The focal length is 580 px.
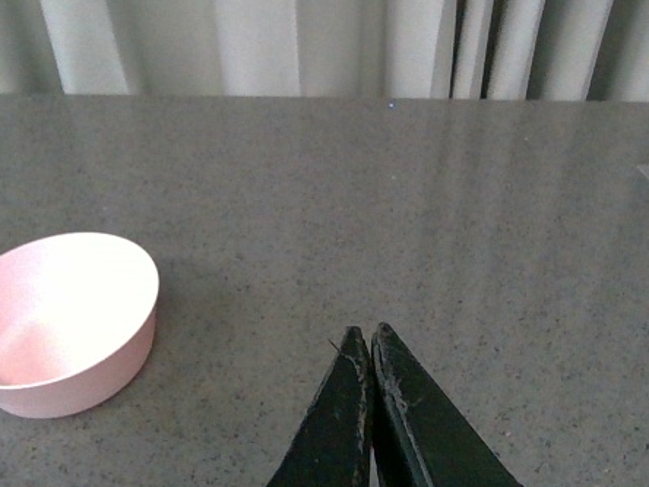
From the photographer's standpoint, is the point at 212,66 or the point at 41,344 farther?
the point at 212,66

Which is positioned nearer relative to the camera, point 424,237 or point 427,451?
point 427,451

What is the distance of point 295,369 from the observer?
343mm

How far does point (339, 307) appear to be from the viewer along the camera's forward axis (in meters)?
0.38

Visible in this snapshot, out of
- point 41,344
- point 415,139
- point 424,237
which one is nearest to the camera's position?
point 41,344

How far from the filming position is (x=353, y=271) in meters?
0.41

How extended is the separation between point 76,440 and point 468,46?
501mm

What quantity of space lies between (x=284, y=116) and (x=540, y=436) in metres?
0.41

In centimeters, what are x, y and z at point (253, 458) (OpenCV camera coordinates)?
(-3.6, 10.8, 30.0)

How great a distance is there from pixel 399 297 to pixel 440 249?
0.204 feet

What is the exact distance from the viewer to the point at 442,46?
58.4cm

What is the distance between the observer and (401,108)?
622 mm

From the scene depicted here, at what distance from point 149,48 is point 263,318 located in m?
0.40

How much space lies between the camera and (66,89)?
647mm

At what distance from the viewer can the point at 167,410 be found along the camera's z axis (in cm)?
32.2

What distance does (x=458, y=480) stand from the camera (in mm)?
67

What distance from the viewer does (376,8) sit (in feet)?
1.92

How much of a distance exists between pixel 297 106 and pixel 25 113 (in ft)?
0.94

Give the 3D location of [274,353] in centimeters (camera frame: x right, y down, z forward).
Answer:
(-3.0, 6.5, 35.3)

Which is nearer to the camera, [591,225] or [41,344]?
[41,344]

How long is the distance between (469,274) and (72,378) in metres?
0.26

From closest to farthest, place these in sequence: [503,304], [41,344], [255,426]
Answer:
[255,426], [41,344], [503,304]

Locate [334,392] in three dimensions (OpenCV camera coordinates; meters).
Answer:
(0.001, 0.020, 0.081)
